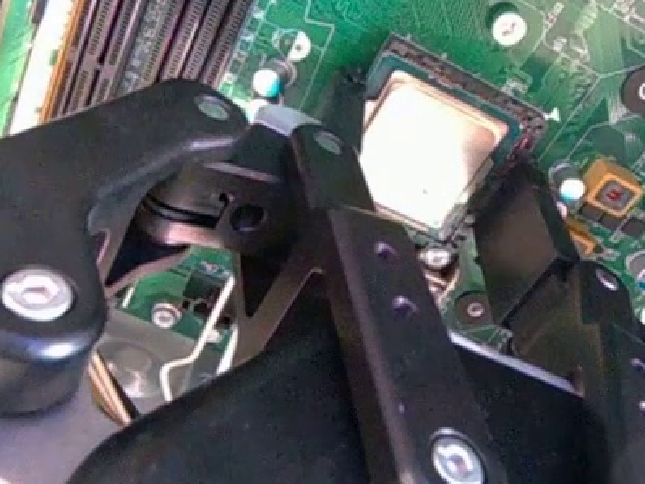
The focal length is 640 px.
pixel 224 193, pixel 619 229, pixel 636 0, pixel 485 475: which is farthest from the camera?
pixel 619 229

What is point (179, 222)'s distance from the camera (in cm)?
10.4

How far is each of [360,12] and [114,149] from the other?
7.2cm

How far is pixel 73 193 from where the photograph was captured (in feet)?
0.26

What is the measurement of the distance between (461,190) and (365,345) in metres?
0.09

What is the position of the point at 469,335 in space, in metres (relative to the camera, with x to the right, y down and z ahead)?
(0.043, 0.027, 0.187)

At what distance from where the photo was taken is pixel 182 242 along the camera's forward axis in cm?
10.7

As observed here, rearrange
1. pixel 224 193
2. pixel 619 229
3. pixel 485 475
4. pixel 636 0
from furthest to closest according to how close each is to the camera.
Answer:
1. pixel 619 229
2. pixel 636 0
3. pixel 224 193
4. pixel 485 475

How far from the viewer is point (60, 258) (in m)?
0.07

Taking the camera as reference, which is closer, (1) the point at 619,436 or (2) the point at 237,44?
(1) the point at 619,436

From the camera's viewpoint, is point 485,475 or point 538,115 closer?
point 485,475

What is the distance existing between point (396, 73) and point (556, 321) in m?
0.06

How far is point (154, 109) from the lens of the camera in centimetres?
9.7

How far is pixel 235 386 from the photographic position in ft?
0.23

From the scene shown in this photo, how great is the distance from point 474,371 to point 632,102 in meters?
0.09

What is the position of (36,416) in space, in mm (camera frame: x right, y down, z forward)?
(-28, 17, 68)

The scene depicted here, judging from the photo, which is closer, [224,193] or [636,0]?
[224,193]

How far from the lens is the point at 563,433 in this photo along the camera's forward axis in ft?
0.27

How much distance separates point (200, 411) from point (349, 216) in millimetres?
35

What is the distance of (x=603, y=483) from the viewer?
7.4 centimetres

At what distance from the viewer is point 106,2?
0.14 m

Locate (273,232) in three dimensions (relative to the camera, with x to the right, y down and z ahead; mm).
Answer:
(-8, -2, 108)

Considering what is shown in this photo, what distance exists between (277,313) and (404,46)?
0.07m
